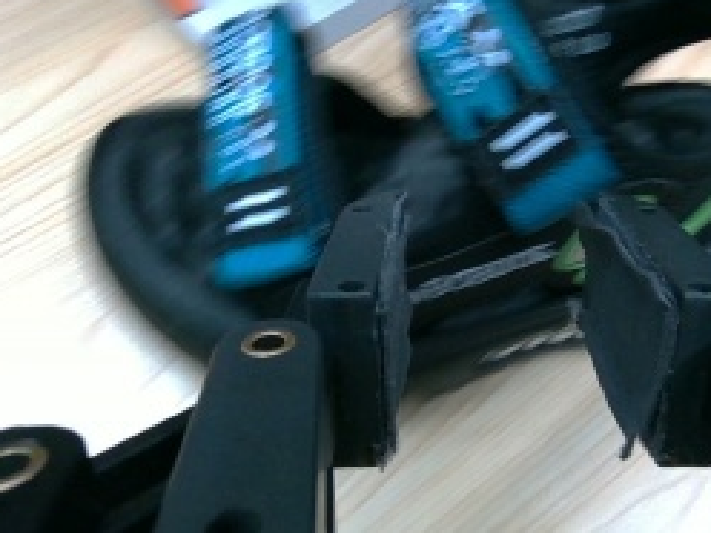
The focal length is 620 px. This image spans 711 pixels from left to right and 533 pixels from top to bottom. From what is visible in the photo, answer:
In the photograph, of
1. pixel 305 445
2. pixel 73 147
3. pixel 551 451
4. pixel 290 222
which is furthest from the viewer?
pixel 73 147

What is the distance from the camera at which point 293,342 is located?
7.8 centimetres

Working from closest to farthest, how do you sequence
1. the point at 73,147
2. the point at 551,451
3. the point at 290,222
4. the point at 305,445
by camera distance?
the point at 305,445 < the point at 290,222 < the point at 551,451 < the point at 73,147

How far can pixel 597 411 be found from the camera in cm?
15.4

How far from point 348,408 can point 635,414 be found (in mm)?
40

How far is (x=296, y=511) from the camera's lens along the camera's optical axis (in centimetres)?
5.5

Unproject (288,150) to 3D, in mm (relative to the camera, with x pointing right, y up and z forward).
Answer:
(-14, 26, 141)

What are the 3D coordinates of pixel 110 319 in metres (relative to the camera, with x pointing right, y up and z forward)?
(-0.066, -0.015, 0.185)

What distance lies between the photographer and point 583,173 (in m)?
0.12

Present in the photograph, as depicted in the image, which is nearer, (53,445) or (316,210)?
(53,445)

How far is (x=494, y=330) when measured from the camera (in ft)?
0.45

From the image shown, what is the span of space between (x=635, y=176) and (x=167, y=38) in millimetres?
183

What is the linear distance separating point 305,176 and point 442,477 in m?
0.08

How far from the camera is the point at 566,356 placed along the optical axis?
0.16 metres

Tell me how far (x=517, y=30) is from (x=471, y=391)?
0.09 metres

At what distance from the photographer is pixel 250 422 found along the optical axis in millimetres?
66

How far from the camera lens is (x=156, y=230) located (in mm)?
158

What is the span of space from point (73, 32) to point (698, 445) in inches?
9.65

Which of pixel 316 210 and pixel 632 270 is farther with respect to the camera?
pixel 316 210

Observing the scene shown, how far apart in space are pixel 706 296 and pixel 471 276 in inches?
2.50

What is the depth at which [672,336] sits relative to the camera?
0.239ft

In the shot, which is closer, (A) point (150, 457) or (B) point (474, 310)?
(A) point (150, 457)

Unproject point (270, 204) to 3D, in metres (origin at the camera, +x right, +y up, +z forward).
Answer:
(-0.017, 0.013, 0.135)
